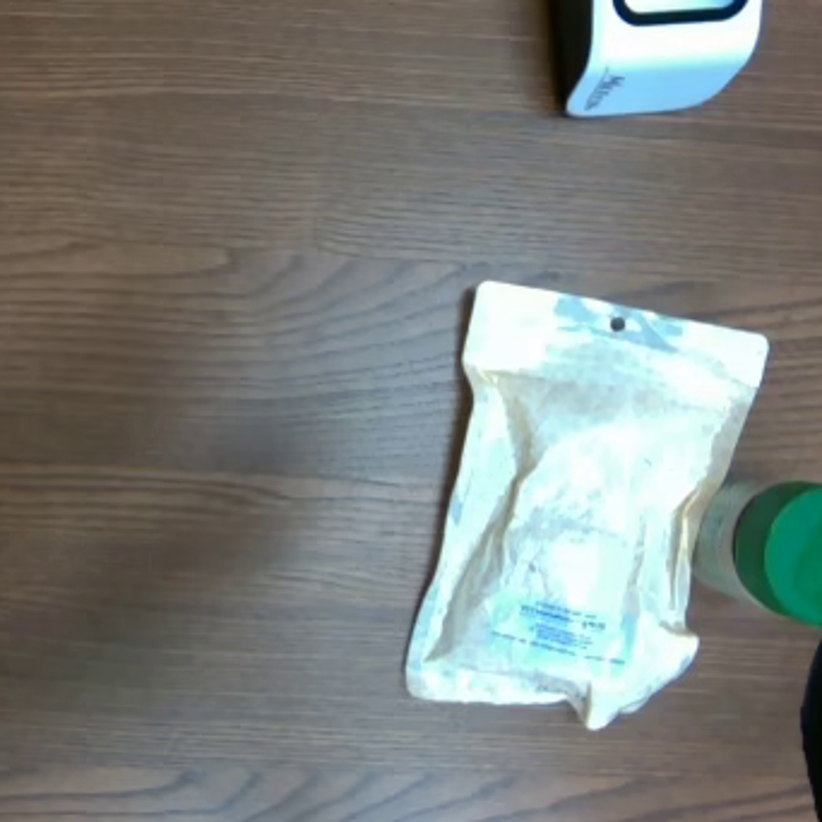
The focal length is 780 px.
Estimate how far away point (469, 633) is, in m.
0.416
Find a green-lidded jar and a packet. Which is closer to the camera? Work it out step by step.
Green-lidded jar: at (794, 537), depth ~ 36.0 cm
Packet: at (614, 388), depth ~ 41.9 cm
Comparison: 36.0 < 41.9
Closer to the camera: green-lidded jar
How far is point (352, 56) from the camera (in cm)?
44.1
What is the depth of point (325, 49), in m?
0.440
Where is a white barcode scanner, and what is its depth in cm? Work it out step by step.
Position in the image: (657, 15)
Edges: (556, 37), (758, 37)
Size in the image = 758 - 556 = 202 px
Actual size ~ 10.0 cm
Depth = focal length * actual size / size in the image = 780 * 10.0 / 202 = 38.6 cm
